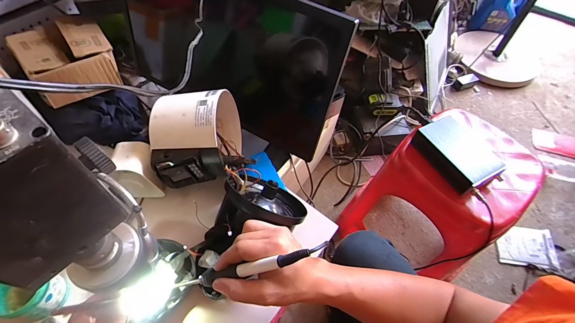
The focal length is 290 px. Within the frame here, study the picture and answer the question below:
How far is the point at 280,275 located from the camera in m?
0.324

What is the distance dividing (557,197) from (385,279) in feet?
3.421

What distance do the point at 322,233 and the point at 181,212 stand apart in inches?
9.54

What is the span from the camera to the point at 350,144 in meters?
1.132

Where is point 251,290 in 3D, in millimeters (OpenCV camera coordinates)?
(-39, 141, 321)

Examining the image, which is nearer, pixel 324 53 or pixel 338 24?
pixel 338 24

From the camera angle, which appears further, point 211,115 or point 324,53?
point 324,53

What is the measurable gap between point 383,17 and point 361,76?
213 mm

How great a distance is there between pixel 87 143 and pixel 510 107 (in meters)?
1.480

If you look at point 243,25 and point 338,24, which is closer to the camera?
point 338,24

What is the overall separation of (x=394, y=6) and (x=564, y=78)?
85.4 centimetres

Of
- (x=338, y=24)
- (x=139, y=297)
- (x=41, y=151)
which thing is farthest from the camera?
(x=338, y=24)

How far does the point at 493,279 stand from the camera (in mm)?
902

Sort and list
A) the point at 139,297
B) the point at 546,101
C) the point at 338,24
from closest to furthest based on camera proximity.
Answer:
the point at 139,297 < the point at 338,24 < the point at 546,101

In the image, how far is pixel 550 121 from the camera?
1173 mm

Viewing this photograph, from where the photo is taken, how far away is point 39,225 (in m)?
0.147

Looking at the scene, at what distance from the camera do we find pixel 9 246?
0.458 ft

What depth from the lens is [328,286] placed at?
354mm

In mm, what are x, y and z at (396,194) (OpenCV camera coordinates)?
(248, 75, 670)

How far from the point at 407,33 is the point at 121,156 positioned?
3.354ft

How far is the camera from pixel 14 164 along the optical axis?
0.391 ft

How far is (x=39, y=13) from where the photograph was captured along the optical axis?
102.9cm

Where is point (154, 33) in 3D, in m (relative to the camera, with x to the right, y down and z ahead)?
(-0.418, -0.403, 0.921)
